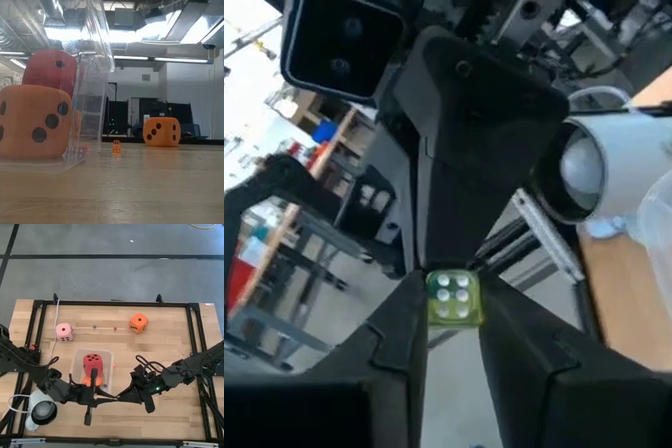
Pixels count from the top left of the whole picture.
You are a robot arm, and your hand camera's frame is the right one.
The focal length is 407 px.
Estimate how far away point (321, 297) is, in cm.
394.6
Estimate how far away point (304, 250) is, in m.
4.022
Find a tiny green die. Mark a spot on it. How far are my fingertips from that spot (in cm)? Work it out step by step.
Where the fingertips would meet: pixel (457, 291), depth: about 10.9 cm
Tiny green die: pixel (454, 299), depth: about 10.7 cm
Forward = object depth - fingertip depth = 10.7 - 10.9 = -0.2 cm
Right of the fingertips: about -0.1 cm
Down from the fingertips: about 0.2 cm
Distance = sqrt(forward^2 + right^2 + down^2) = sqrt((-0.2)^2 + (-0.1)^2 + 0.2^2) = 0.3 cm
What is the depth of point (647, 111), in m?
0.482
